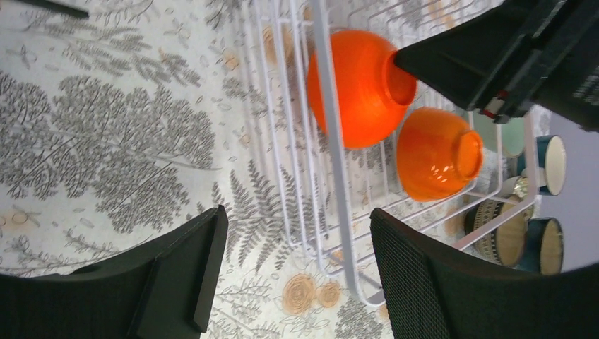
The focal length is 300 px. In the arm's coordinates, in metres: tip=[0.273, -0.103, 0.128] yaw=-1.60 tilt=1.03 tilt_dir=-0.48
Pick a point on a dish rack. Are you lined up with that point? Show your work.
Dish rack: at (315, 15)
Going straight down, the gripper lands at: (211, 196)
Error right in the picture ≈ 0.014 m
Error up in the picture ≈ 0.102 m
Picture right, in the arm's axes = (cos(yaw), sin(yaw)) = (cos(-1.60), sin(-1.60)) = (-0.029, -1.000)
Picture up, in the arm's axes = (-sin(yaw), cos(yaw)) = (1.000, -0.029)
Move = error right × picture right + error up × picture up = 0.014 × (-0.029, -1.000) + 0.102 × (1.000, -0.029) = (0.102, -0.017) m
New position = tip + move = (0.273, -0.103) + (0.102, -0.017) = (0.375, -0.120) m
Distance to move = √(0.102² + (-0.017)²) = 0.103 m
Lined up (within 0.02 m)? 0.103 ≥ 0.02, so no
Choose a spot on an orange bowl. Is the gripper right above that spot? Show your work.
Orange bowl: at (439, 145)
Going straight down, the gripper lands at: (211, 196)
Error right in the picture ≈ 0.230 m
Error up in the picture ≈ 0.051 m
Picture right, in the arm's axes = (cos(yaw), sin(yaw)) = (cos(-1.60), sin(-1.60)) = (-0.029, -1.000)
Picture up, in the arm's axes = (-sin(yaw), cos(yaw)) = (1.000, -0.029)
Move = error right × picture right + error up × picture up = 0.230 × (-0.029, -1.000) + 0.051 × (1.000, -0.029) = (0.044, -0.231) m
New position = tip + move = (0.273, -0.103) + (0.044, -0.231) = (0.317, -0.334) m
Distance to move = √(0.044² + (-0.231)²) = 0.235 m
Lined up (within 0.02 m)? 0.235 ≥ 0.02, so no
